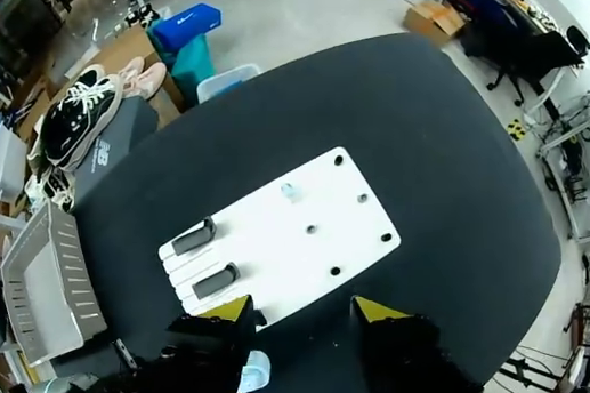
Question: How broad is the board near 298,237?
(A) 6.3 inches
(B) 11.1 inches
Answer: A

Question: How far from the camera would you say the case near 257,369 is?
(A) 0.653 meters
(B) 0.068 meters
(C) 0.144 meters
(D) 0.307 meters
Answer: C

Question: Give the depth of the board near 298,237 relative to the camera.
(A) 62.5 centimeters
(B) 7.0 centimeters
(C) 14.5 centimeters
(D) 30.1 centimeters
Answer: D

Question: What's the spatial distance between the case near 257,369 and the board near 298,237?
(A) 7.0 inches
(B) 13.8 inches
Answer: A

